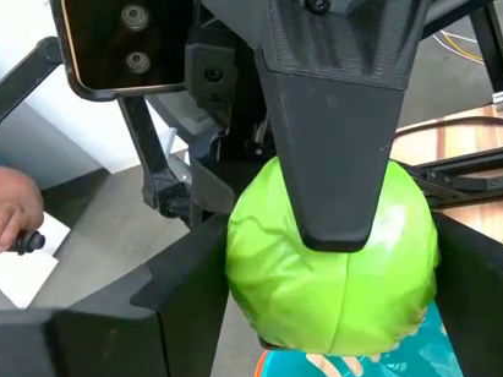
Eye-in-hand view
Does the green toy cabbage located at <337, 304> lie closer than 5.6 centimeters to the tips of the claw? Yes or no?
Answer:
Yes
